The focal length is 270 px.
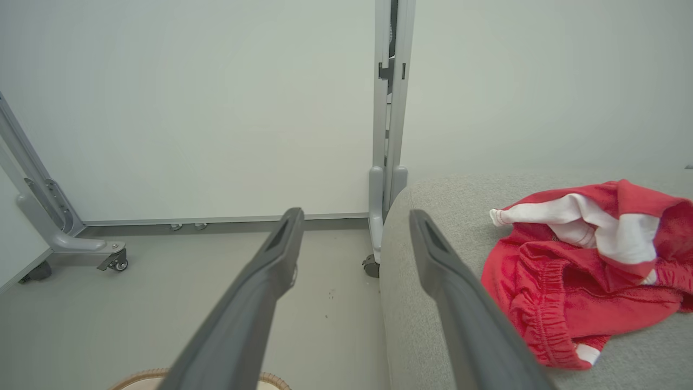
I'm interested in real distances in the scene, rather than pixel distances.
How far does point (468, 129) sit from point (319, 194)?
0.449 metres

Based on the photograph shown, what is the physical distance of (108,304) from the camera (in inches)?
26.29

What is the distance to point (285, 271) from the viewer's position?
0.283ft

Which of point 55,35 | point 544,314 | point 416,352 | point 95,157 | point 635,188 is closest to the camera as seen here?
point 544,314

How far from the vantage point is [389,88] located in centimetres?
65.4

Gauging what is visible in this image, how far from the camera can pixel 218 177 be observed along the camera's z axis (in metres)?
0.767

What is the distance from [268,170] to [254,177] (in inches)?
1.93

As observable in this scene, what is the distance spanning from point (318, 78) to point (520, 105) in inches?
20.17

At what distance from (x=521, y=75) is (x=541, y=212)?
1.753 ft

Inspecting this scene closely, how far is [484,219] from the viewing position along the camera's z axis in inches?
13.44

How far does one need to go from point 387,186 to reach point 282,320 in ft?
1.461

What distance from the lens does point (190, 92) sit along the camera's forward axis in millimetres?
645

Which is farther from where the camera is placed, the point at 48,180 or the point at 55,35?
the point at 48,180

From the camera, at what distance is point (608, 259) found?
20.1 centimetres

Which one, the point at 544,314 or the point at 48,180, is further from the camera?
the point at 48,180

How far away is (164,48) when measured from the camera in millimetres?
592

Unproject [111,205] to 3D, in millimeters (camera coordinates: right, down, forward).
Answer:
(-730, 35, 811)

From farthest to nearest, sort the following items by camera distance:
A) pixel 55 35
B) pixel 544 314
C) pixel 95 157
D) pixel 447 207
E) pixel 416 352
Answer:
1. pixel 95 157
2. pixel 55 35
3. pixel 447 207
4. pixel 416 352
5. pixel 544 314

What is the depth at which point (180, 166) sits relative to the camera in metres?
0.745

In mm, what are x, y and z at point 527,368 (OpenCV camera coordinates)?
(38, 36, 53)

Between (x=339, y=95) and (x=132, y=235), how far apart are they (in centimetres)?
85.0

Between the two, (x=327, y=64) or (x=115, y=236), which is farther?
(x=115, y=236)

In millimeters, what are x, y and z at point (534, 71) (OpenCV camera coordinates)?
(452, -294, 621)
